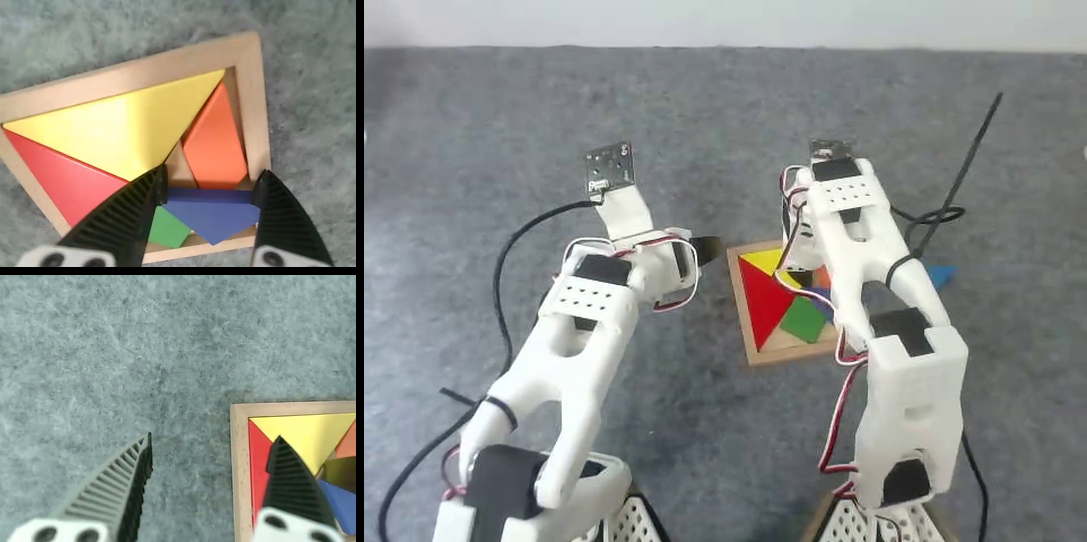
In the depth comparison of the green square at column 167, row 229 and the red triangle at column 53, row 170, the closer one is the red triangle.
Along the camera's viewing axis, the yellow triangle at column 128, row 125 is 4.3 inches out.
Measured point to point, the yellow triangle at column 128, row 125 and the green square at column 167, row 229 are 2.7 inches apart.
Pixel column 276, row 42 lies at roughly 3.9 inches from the camera.
The estimated depth of pixel column 204, row 144 from the camera is 4.4 inches.
